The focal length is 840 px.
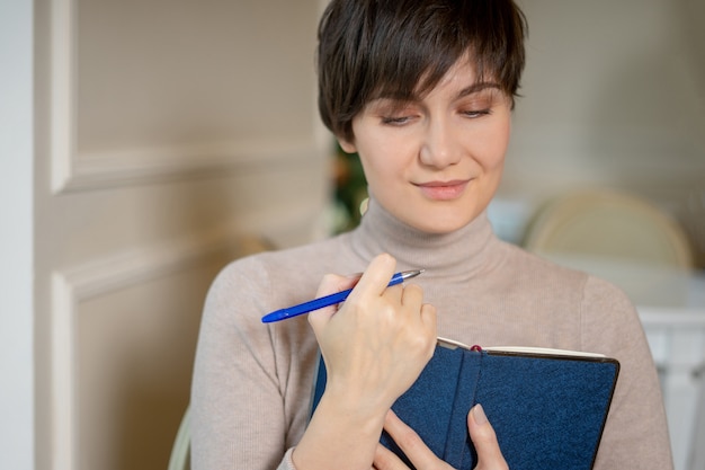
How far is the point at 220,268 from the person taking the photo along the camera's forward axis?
1688 millimetres

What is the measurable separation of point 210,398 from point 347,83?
420mm

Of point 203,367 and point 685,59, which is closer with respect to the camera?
point 203,367

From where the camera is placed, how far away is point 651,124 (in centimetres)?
336

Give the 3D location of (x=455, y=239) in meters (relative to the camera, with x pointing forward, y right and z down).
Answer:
(1.12, 0.14, 0.01)

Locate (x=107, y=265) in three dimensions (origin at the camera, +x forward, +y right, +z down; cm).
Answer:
(124, -36, 5)

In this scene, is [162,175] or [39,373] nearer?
[39,373]

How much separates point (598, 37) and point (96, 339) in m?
2.64

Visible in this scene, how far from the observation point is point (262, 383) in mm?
1037

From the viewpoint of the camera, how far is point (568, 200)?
2.83 meters

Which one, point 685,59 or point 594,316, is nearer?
point 594,316

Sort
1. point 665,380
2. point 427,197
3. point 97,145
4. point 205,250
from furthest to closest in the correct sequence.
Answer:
1. point 665,380
2. point 205,250
3. point 97,145
4. point 427,197

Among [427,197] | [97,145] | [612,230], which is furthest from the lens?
[612,230]

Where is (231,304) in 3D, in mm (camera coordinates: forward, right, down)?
(1064, -154, 89)

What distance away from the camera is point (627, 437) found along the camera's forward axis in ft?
3.47

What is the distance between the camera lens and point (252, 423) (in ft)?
3.29

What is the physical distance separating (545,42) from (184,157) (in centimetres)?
225

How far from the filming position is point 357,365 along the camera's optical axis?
2.68 ft

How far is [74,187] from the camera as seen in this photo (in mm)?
1126

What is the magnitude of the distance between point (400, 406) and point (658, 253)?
1969 mm

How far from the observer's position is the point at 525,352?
2.83ft

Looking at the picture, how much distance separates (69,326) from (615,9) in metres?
2.76

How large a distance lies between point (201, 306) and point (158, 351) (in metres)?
0.18
